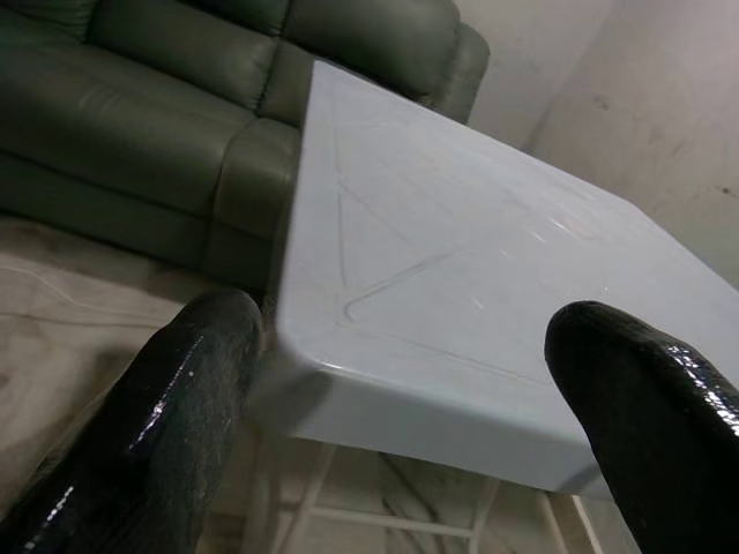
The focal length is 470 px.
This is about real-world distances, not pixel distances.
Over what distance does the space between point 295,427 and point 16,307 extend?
1095mm

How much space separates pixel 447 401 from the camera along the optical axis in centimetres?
20.1

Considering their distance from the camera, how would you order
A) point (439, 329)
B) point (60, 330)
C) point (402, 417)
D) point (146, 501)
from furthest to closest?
1. point (60, 330)
2. point (439, 329)
3. point (402, 417)
4. point (146, 501)

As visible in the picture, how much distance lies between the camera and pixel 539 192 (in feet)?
2.344

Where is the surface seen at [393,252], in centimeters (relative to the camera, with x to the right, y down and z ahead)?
(0.9, -1.5, 31.1)

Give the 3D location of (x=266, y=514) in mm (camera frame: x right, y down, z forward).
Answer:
(-214, 456, 880)

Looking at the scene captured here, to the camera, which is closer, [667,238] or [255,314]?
[255,314]

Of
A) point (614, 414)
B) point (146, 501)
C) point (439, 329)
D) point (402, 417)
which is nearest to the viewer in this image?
point (146, 501)

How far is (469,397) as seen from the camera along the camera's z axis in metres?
0.212

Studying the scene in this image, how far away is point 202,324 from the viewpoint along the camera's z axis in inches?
3.05

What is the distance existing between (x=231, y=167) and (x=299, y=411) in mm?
983

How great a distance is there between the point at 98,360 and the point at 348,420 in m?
0.987

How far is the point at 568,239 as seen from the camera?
55.0cm

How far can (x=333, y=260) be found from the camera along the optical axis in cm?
26.4

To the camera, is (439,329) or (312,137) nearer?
(439,329)

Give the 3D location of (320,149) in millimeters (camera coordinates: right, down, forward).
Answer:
(-53, -114, 426)

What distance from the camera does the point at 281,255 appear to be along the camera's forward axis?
0.823 feet

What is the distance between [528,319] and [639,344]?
0.250 meters

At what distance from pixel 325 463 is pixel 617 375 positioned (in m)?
0.754

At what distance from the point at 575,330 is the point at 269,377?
0.129 metres

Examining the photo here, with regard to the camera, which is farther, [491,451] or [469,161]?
[469,161]

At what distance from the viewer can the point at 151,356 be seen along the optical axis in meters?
0.069

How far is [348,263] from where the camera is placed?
26.9 centimetres
